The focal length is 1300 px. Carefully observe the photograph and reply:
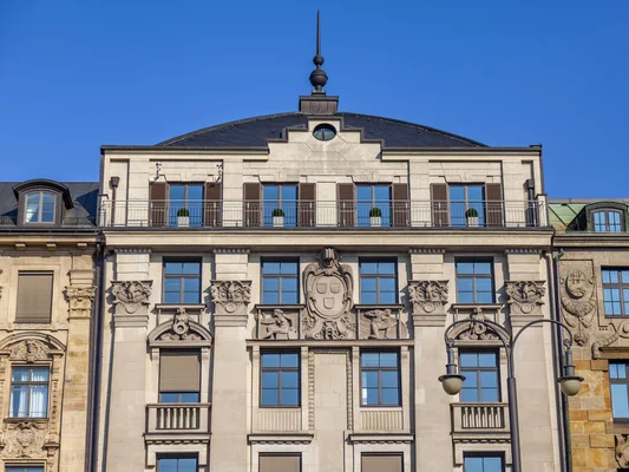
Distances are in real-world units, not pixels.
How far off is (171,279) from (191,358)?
2.99 meters

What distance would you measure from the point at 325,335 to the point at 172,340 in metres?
5.10

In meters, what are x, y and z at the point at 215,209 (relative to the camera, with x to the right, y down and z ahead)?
(-3.47, -0.93, 45.63)

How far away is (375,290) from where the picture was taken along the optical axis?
44.8 m

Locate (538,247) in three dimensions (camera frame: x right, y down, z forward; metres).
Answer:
(7.77, 0.39, 45.08)

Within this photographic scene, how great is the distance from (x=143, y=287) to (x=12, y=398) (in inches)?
223

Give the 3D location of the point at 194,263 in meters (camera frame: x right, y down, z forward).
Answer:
(-4.16, 0.96, 45.04)

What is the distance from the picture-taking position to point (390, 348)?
4382 cm

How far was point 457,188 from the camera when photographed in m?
46.4

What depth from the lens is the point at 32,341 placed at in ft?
144

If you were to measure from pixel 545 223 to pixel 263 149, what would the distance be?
10283mm

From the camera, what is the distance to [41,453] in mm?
42493

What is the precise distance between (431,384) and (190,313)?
8421 millimetres

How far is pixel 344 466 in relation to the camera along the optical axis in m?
42.4

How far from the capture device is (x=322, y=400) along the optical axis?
1700 inches

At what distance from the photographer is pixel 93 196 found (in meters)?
47.7

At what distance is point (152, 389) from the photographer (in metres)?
43.2

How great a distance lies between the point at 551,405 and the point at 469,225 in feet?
22.4
